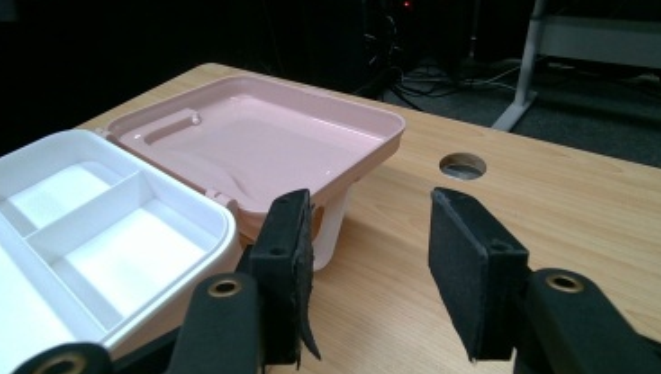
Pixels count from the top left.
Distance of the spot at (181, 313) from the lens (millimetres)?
182 mm
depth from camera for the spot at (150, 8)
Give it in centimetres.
116.3 cm
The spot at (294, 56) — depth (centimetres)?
165.7 cm
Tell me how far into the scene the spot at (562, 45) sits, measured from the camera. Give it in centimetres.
146.6 cm
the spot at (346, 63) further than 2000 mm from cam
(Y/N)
N
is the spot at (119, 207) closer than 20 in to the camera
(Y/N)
Y
